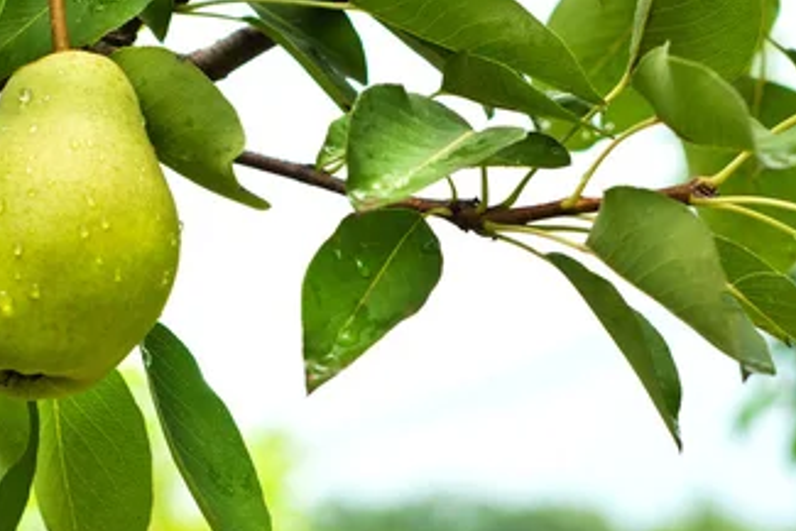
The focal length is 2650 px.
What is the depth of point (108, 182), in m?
0.644
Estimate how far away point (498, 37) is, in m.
0.673
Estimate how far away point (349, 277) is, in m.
0.649
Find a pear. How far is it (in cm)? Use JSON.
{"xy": [45, 236], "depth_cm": 63.0}
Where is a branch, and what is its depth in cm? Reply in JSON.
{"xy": [466, 206], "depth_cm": 66.7}
